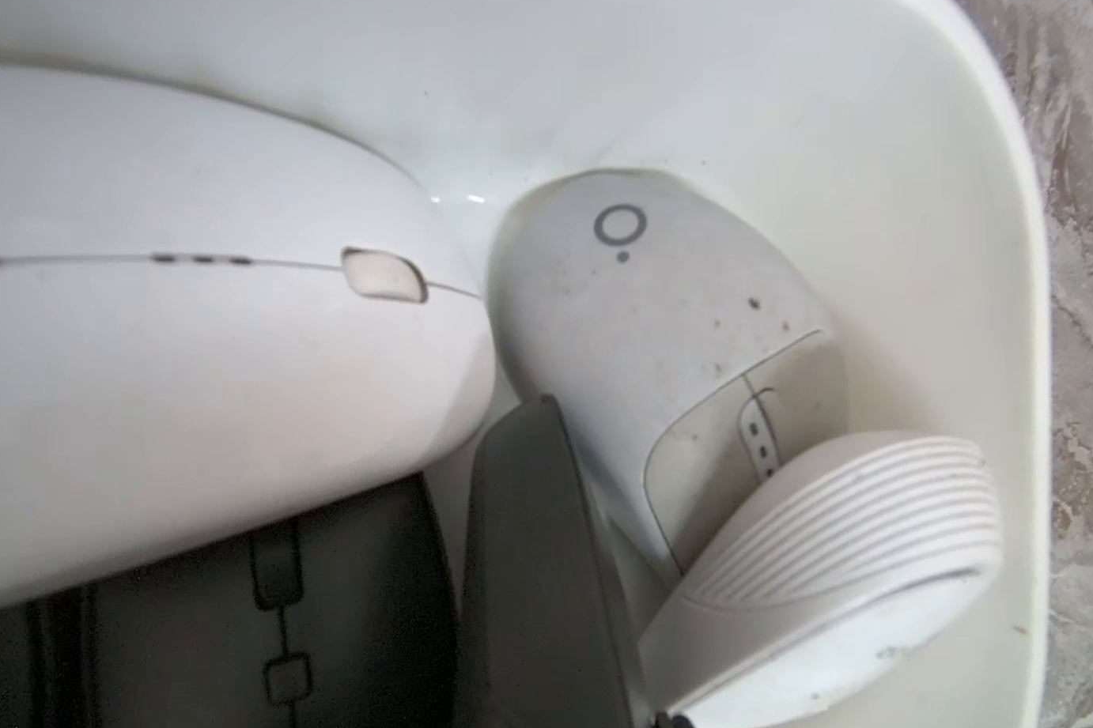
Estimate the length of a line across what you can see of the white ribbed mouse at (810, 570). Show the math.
Actual size: about 4.0 cm
Edge pixels: (754, 493), (883, 671)
Size in pixels = sqrt((883 - 754)^2 + (671 - 493)^2) = 220 px
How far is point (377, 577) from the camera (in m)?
0.094
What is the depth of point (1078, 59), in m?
0.221
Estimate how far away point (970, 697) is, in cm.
11.7
